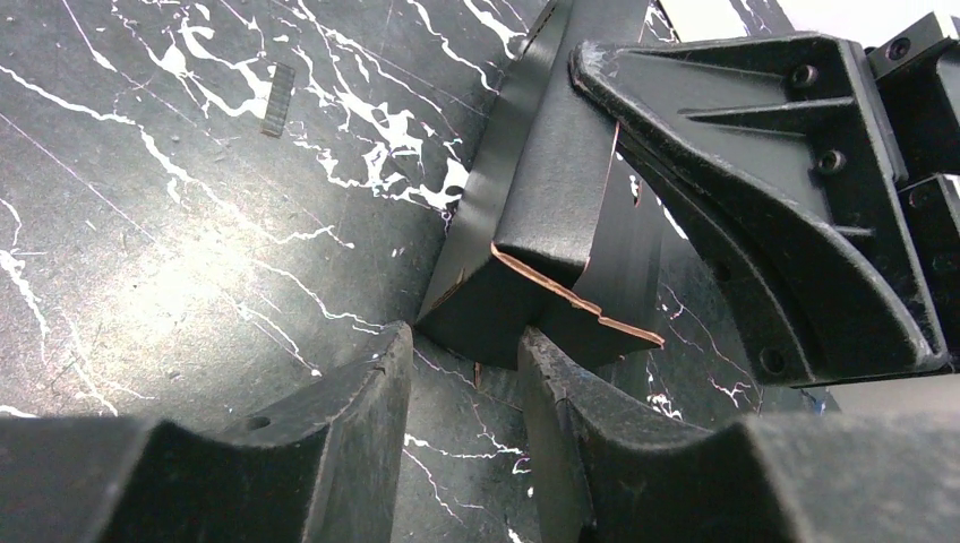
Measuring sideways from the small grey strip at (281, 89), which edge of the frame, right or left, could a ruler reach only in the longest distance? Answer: right
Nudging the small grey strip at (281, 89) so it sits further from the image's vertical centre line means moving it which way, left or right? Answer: left
